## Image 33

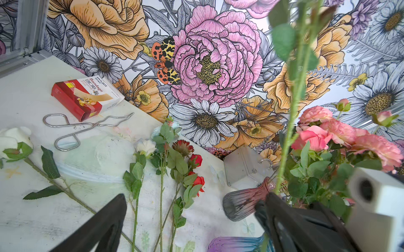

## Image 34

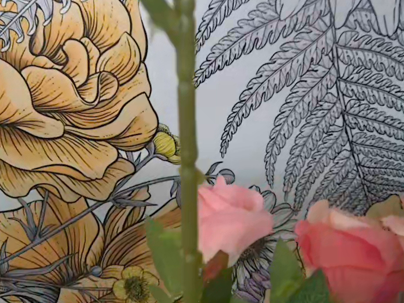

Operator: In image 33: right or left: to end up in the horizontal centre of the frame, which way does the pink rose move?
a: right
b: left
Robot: b
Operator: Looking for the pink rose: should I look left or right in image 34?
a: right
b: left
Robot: a
